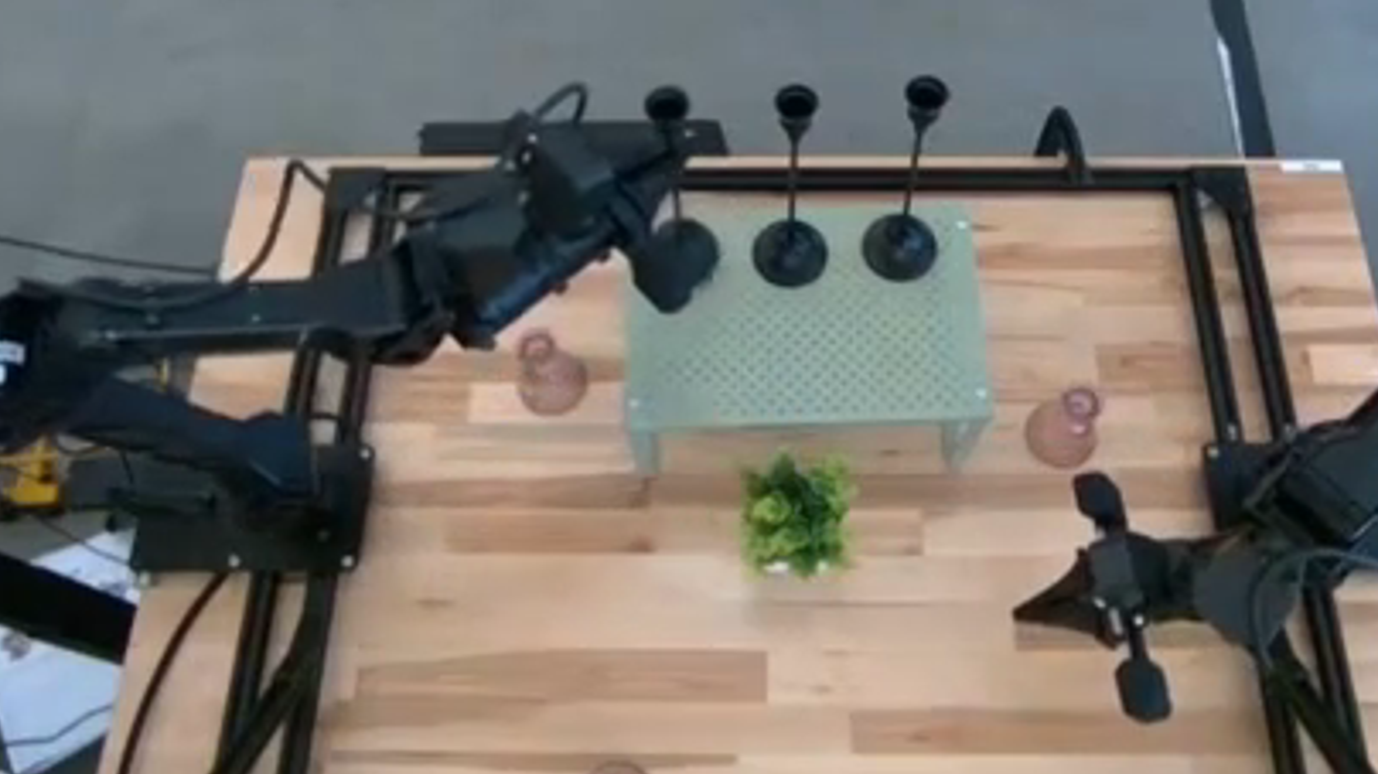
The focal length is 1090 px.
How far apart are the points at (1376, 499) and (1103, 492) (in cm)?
18.9
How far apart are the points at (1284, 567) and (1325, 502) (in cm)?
8.5
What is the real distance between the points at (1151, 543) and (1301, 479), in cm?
11.3
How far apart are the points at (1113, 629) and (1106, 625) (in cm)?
0.5
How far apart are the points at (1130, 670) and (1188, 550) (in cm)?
9.8
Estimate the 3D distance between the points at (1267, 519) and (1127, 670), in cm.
14.8
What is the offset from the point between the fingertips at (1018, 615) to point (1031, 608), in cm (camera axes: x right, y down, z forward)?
0.9, -0.8, -1.0
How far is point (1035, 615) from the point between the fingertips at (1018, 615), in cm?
1.9
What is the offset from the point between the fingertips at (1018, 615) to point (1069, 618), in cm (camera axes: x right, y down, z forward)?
3.2, -0.6, -3.4
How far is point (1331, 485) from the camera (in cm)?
76.4
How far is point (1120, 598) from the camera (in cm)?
77.1
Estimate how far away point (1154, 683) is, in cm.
78.5
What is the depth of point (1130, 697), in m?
0.783
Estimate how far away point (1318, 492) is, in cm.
76.7
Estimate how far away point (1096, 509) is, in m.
0.850
